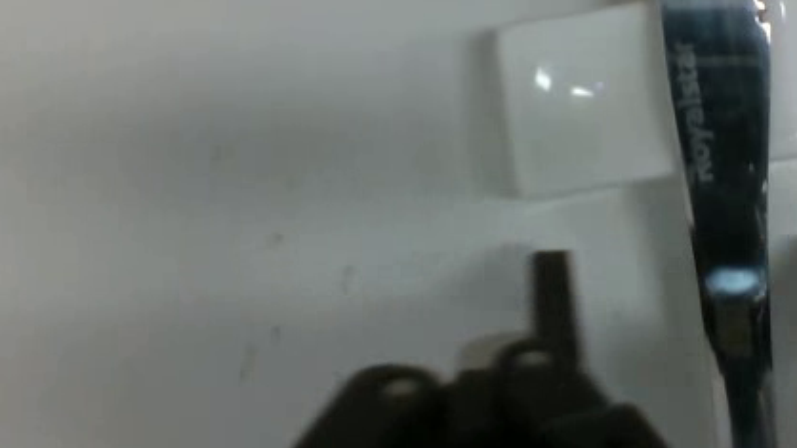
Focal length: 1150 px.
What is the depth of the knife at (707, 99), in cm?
18.6
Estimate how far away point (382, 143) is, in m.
0.221
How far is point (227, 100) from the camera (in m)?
0.224
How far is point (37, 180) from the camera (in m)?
0.227
